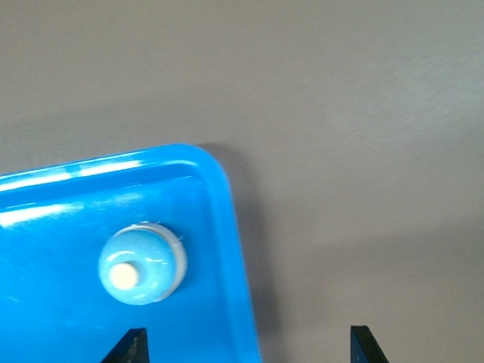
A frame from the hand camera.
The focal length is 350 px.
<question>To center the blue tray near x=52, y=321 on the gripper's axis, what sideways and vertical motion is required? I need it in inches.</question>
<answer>Shift 7.1 in to the left and 2.2 in down.</answer>
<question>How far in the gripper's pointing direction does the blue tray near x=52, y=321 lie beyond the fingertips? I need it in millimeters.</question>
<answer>The blue tray near x=52, y=321 is 133 mm ahead.</answer>
